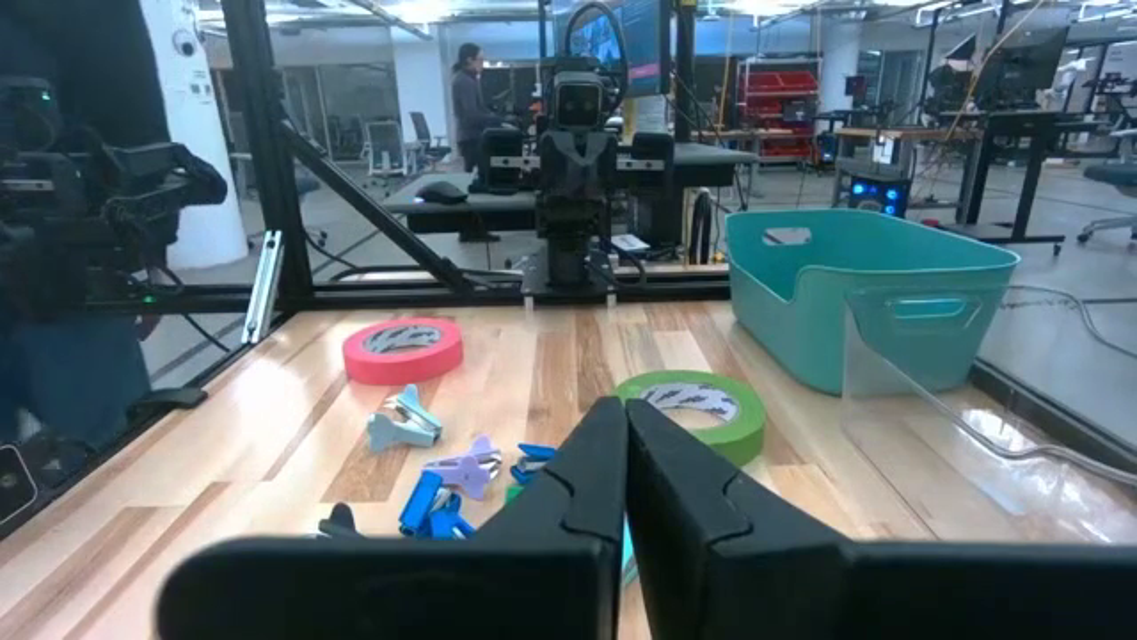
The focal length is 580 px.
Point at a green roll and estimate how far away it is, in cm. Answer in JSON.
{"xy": [677, 390], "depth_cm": 48.2}
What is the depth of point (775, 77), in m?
4.441
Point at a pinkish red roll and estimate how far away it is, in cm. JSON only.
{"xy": [404, 349], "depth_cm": 59.2}
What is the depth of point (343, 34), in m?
3.967
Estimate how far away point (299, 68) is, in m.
3.979
